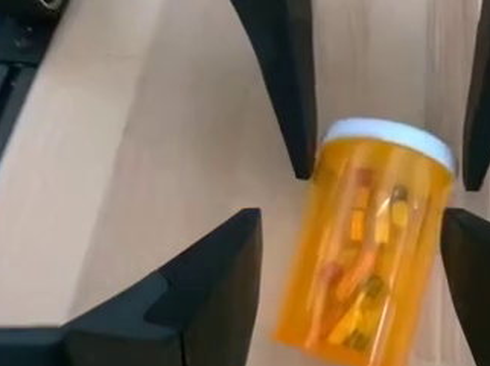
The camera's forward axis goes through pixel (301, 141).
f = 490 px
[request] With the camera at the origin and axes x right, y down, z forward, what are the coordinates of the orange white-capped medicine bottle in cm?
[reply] 2.3, 0.7, 13.8
